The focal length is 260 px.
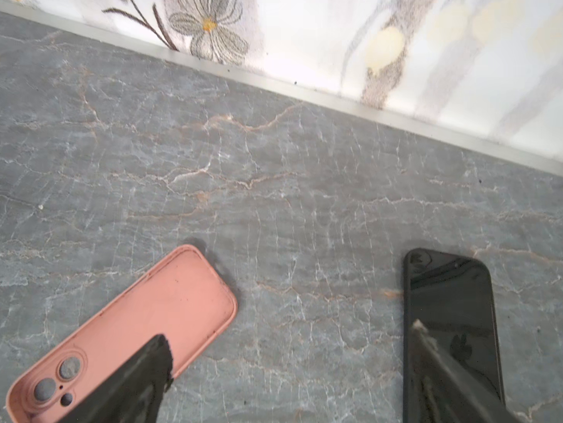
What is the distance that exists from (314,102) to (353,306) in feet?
0.70

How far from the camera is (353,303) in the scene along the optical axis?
227 mm

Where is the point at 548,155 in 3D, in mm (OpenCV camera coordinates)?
(335, -66, 315)

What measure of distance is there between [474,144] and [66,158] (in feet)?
1.46

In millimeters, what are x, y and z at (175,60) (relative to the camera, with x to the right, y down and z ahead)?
(-130, -174, 318)

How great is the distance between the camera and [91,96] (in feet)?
0.95

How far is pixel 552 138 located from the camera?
300 mm

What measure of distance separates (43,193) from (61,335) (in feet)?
0.40

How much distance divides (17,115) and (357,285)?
377 mm

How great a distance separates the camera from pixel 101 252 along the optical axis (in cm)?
23.1

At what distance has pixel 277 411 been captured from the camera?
198 millimetres

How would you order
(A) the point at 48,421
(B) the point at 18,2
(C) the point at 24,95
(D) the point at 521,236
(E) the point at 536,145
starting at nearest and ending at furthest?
(A) the point at 48,421 < (D) the point at 521,236 < (C) the point at 24,95 < (E) the point at 536,145 < (B) the point at 18,2

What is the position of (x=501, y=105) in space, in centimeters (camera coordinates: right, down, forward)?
(25.1, -11.3, 28.6)

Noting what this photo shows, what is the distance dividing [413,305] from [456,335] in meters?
0.04

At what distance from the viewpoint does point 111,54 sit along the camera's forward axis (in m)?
0.31

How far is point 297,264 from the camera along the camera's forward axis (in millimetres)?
236

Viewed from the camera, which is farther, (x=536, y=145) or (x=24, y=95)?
(x=536, y=145)

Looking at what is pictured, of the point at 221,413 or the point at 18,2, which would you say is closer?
the point at 221,413

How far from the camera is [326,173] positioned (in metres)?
0.27

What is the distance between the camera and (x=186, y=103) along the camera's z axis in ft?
0.96

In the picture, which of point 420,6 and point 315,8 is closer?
point 420,6

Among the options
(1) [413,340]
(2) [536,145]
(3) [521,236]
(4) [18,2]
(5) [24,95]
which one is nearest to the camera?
(1) [413,340]

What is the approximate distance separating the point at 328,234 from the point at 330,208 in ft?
0.08
